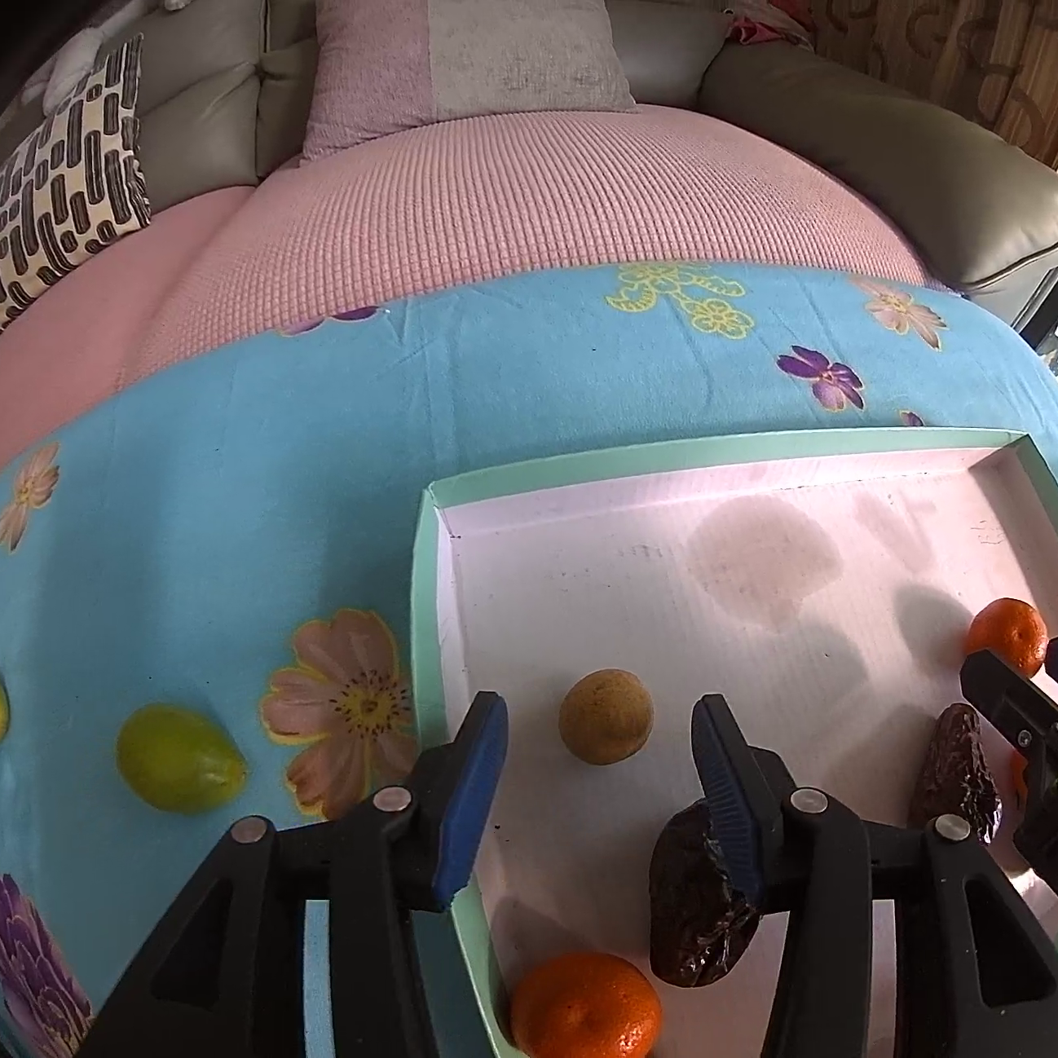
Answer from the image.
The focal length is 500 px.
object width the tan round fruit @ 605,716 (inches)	1.0
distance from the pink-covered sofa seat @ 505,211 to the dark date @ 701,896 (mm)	385
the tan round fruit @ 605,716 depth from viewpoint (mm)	127
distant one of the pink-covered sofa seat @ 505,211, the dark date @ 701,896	pink-covered sofa seat
